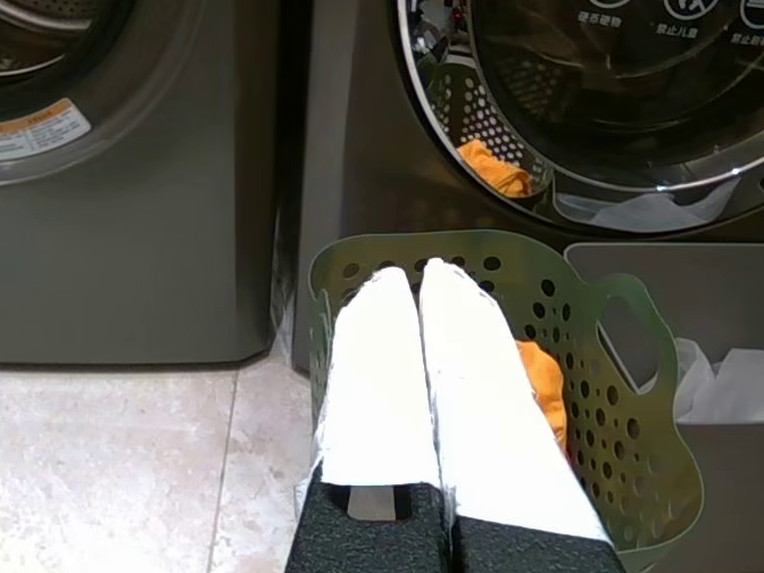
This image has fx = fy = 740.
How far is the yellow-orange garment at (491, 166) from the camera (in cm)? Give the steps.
Real span ≈ 9.6 cm
Opposite edges: (460, 145), (530, 194)
Span in the image = sqrt((530 - 460)^2 + (194 - 145)^2) = 85 px
Distance = focal length * real span / span in the image = 740 * 9.6 / 85 = 83.6 cm
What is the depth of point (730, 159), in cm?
77.9
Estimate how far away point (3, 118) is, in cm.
78.4
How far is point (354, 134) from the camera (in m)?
0.775
